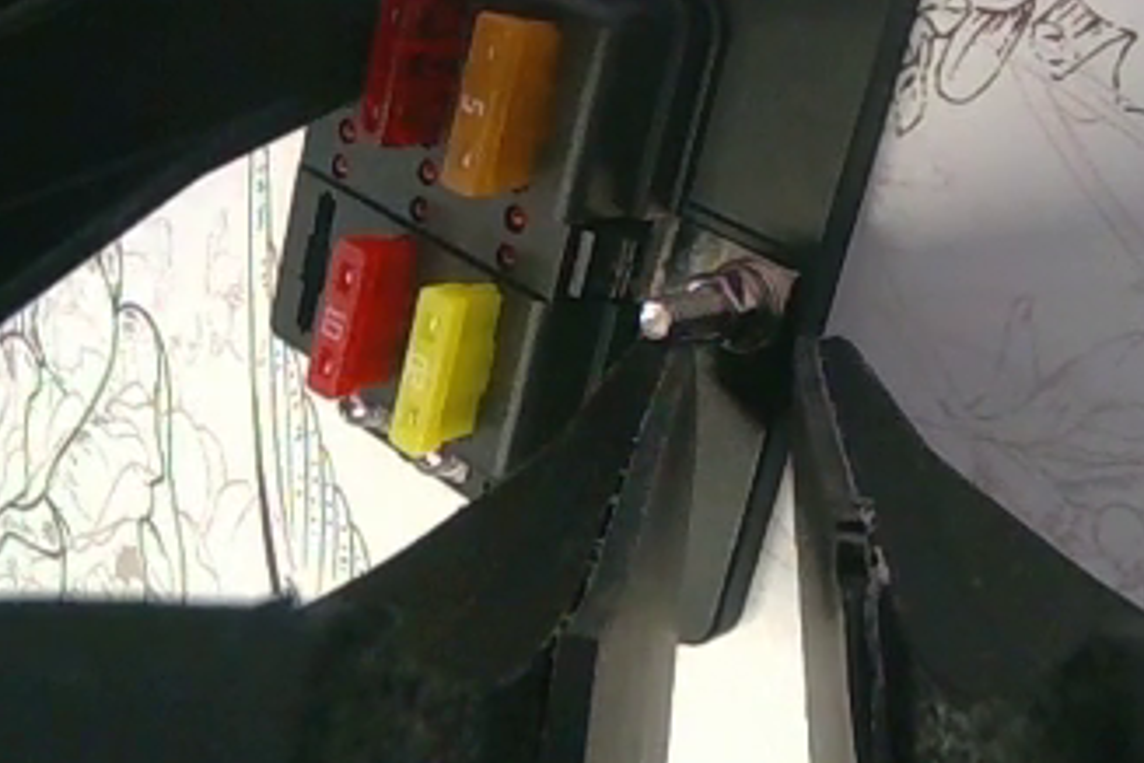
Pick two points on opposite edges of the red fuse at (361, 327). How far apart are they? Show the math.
Physical size ≈ 1.9 cm
Opposite edges: (349, 394), (378, 235)
Size in pixels = √((378 - 349)² + (394 - 235)²) = 162 px
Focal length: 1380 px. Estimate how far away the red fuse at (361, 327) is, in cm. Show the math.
Distance from the camera = focal length × physical size / size in pixels = 1380 × 1.9 / 162 = 16.2 cm
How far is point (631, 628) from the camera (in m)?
0.084
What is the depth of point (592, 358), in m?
0.158
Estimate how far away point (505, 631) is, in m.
0.071
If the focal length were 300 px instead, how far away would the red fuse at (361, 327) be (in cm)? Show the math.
Distance from the camera = focal length × physical size / size in pixels = 300 × 1.9 / 162 = 3.5 cm
